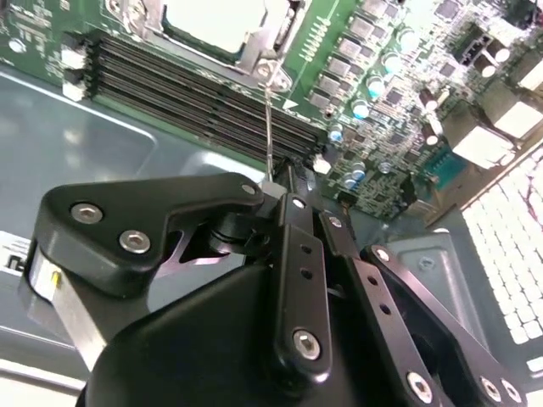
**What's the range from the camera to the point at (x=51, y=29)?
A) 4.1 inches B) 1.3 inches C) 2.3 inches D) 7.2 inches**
D) 7.2 inches

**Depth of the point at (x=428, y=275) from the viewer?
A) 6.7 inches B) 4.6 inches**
A) 6.7 inches

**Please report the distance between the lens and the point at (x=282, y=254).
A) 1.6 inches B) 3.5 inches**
B) 3.5 inches

